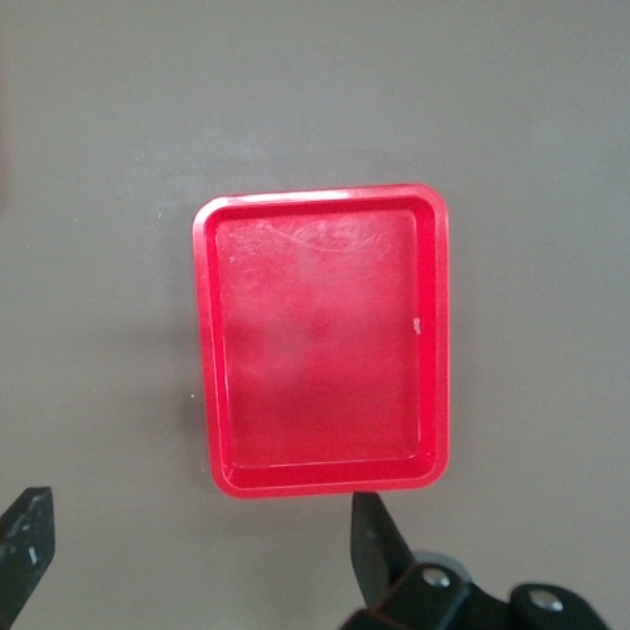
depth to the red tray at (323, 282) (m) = 0.56
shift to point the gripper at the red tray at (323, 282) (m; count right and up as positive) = 0.11, 0.05
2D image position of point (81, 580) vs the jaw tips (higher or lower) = lower
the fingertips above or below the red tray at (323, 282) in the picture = below
